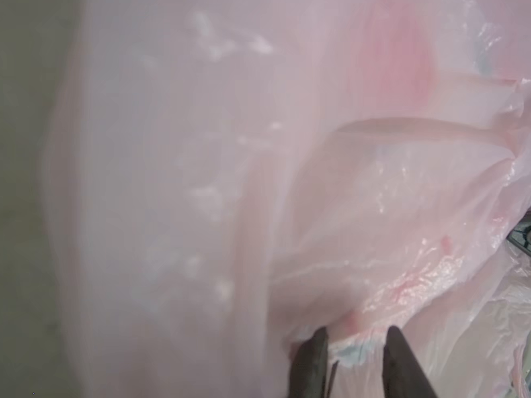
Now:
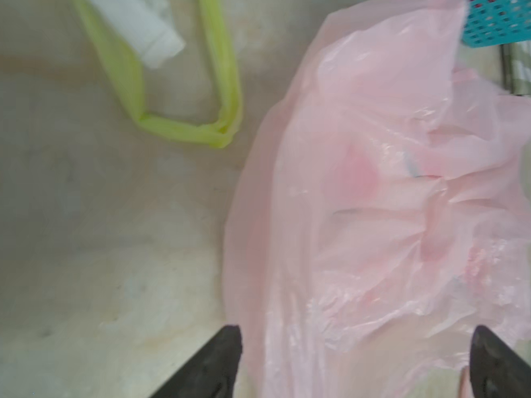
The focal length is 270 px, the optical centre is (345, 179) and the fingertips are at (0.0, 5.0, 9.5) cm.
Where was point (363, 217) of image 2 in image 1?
[418, 133]
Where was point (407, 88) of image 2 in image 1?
out of view
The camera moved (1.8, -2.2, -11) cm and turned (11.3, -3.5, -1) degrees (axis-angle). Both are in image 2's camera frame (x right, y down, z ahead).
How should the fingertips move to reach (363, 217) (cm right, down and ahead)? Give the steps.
In image 1: (418, 133)
Lens distortion: small
Corrected for the turn = (418, 133) rotated by (-11.3, 3.5, 1) degrees = (435, 188)
Parallax in x = 435 - 363 = 72 px
Pixels from centre = 435 - 345 = 90 px
Depth = (focal length * move right - pixels from centre * move ahead) / parallax = (270 * 1.8 - 90 * (-11)) / 72 = (486 - (-990)) / 72 = 1476 / 72 = 20.5 cm
Right of the camera ≈ 1.4 cm
Down from the camera ≈ 2.7 cm
Offset = (right, down, depth) - fingertips = (1.4, 2.7, 20.5) - (0.0, 5.0, 9.5) = (1.4, -2.3, 11.0) cm
Between the fingers? no
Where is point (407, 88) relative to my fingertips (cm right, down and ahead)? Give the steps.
In image 1: out of view, so can't triangulate
Depth ≈ 18.0 cm
Right of the camera ≈ 4.1 cm
Down from the camera ≈ -5.6 cm
Offset = (right, down, depth) - fingertips = (4.1, -5.6, 18.0) - (0.0, 5.0, 9.5) = (4.1, -10.6, 8.5) cm
Between the fingers? no
